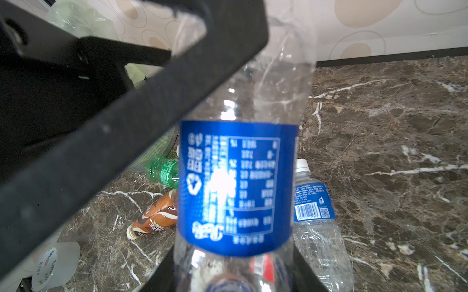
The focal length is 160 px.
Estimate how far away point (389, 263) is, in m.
0.218
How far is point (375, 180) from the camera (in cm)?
25.8
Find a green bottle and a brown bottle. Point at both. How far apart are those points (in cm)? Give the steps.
Green bottle: at (161, 167), depth ≈ 36.7 cm
Brown bottle: at (158, 218), depth ≈ 32.2 cm
Gap in the image plane ≈ 8.8 cm
Depth gap = 36.7 - 32.2 = 4.5 cm
Distance = √(gap in the image plane² + depth gap²) = √(8.8² + 4.5²) = 9.9 cm
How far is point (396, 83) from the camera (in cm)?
30.0
